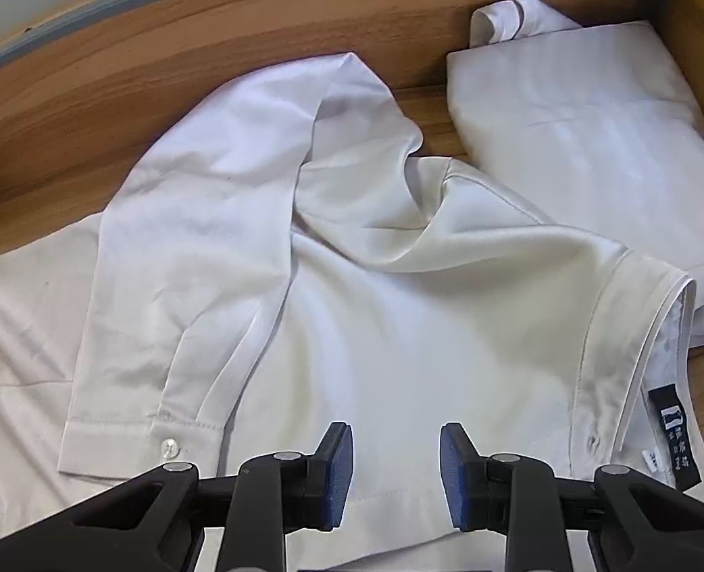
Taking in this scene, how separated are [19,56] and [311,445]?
0.37m

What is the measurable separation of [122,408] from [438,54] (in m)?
0.34

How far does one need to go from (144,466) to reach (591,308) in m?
0.24

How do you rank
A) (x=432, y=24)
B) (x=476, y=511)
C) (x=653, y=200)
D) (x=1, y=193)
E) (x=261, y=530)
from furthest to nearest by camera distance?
1. (x=1, y=193)
2. (x=432, y=24)
3. (x=653, y=200)
4. (x=476, y=511)
5. (x=261, y=530)

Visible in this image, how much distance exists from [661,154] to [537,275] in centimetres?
11.8

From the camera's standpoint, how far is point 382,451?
0.775ft

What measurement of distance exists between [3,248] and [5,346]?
0.12 metres

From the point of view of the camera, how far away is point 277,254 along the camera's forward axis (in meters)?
0.30

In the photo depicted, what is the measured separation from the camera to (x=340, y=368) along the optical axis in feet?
0.86

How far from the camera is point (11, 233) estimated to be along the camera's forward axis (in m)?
0.38

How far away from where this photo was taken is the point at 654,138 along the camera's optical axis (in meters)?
0.26

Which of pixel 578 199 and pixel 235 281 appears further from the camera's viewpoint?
pixel 235 281

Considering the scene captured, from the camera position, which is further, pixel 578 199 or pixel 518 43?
pixel 518 43

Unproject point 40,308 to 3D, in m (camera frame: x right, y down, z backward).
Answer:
(-0.230, 0.012, -0.322)

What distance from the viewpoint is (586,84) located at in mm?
310

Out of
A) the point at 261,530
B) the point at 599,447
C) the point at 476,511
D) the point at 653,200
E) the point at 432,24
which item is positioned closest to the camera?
the point at 261,530

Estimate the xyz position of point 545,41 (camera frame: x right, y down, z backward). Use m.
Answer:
(0.138, -0.185, -0.326)

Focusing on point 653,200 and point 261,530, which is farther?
point 653,200

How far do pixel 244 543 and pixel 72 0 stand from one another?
15.47 inches

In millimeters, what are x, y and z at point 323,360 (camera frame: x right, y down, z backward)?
(-15, 39, -266)

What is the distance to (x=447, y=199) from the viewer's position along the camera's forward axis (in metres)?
0.28

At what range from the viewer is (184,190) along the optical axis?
0.34 meters

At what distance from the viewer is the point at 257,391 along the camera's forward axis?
0.857 ft
